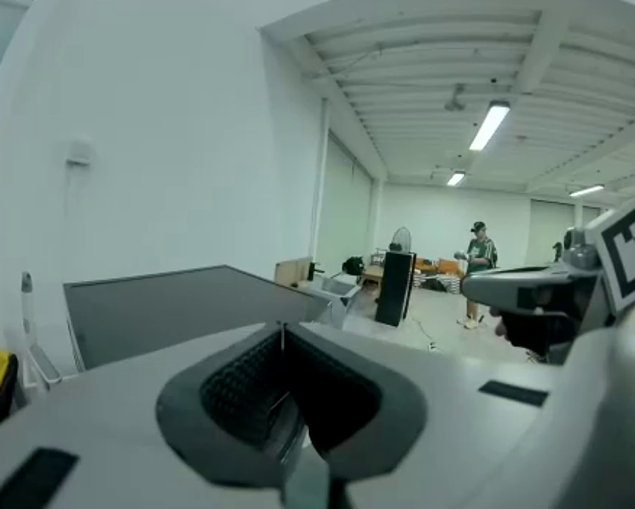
<question>Please tell me whether pixel (x=399, y=271) or pixel (x=326, y=122) is farther from the camera.</question>
<answer>pixel (x=399, y=271)</answer>
<question>I'd like to know the distance between pixel (x=105, y=225) and pixel (x=326, y=122).</question>
<answer>89.9 inches</answer>
<question>Please compute the straight-line distance between pixel (x=399, y=271) and pixel (x=467, y=83).</question>
<answer>98.7 inches</answer>
<question>Pick the nearer of pixel (x=79, y=187) and pixel (x=152, y=338).</question>
<answer>pixel (x=152, y=338)</answer>
<question>Distance to pixel (x=467, y=83) exceeds distance to pixel (x=251, y=99) by how much?</question>
<answer>21.6 inches</answer>
<question>Let me know the depth of pixel (x=105, y=225).</question>
<answer>23.4 inches</answer>
